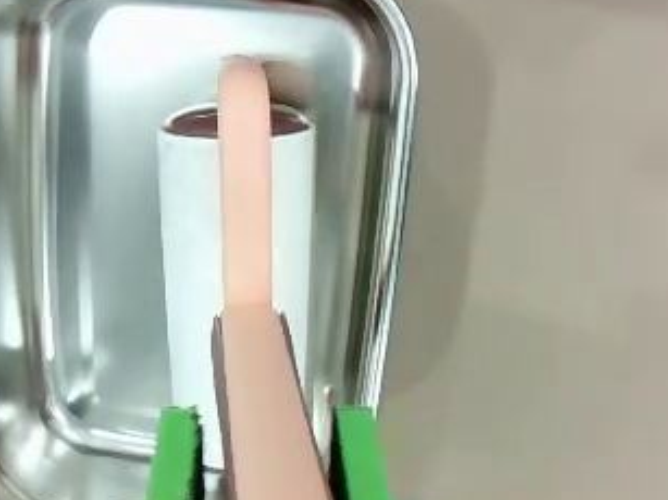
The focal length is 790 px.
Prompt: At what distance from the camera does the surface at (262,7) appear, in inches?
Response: around 9.1in

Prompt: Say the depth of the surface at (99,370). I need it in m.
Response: around 0.272m

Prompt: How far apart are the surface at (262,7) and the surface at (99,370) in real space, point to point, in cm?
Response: around 13.9cm

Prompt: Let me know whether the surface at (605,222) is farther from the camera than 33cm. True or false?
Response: false

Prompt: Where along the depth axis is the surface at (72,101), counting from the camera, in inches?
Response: around 9.6in

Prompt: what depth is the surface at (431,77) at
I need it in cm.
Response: around 23.7cm

